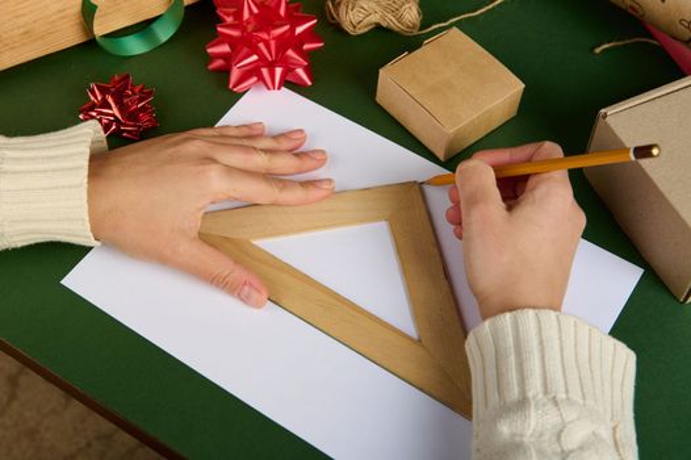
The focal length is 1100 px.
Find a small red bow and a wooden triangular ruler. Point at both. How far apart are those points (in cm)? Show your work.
Small red bow: pixel (120, 107), depth ≈ 83.8 cm
Wooden triangular ruler: pixel (344, 314), depth ≈ 77.0 cm
Difference across the image ≈ 23.0 cm
Depth difference = 83.8 − 77.0 = 6.8 cm
Distance = √(difference across the image² + depth difference²) = √(23.0² + 6.8²) = 24.0 cm
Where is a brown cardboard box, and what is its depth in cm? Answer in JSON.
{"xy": [448, 92], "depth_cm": 82.8}
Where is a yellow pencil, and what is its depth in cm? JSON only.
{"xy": [564, 162], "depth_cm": 73.5}
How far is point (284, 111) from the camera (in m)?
0.868
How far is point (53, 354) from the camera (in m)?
0.758
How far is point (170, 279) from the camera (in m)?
0.783
